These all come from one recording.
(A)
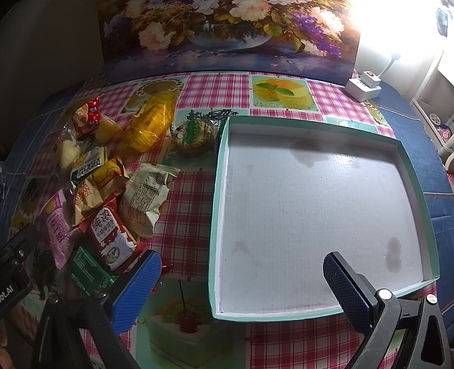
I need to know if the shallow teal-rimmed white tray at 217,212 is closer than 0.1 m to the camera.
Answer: No.
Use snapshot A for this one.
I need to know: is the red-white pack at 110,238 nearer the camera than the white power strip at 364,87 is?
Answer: Yes.
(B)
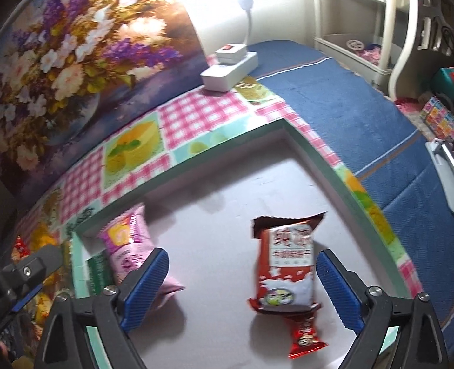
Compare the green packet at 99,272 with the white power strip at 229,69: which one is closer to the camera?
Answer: Pretty sure it's the green packet.
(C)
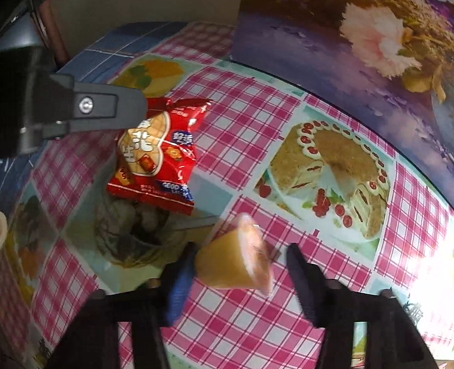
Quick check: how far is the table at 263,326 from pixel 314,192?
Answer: roughly 0.104 m
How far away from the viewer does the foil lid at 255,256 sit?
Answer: Depth: 0.097 m.
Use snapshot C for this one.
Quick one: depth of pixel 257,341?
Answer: Estimated at 0.097 m.
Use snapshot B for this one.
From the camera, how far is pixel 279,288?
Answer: Depth: 0.115 m.
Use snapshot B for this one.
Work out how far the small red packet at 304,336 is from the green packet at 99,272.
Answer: I'd say 0.195 m.
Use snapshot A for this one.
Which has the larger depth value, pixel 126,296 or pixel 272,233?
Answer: Looks like pixel 272,233.
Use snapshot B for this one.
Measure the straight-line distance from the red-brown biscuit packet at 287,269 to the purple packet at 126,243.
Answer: About 0.133 m, straight-line.
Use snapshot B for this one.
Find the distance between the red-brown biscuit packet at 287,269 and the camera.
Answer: Somewhere near 0.120 m.
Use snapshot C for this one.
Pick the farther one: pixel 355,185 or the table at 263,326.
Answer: Probably pixel 355,185.
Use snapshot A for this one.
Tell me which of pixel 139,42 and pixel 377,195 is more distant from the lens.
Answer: I think pixel 139,42.
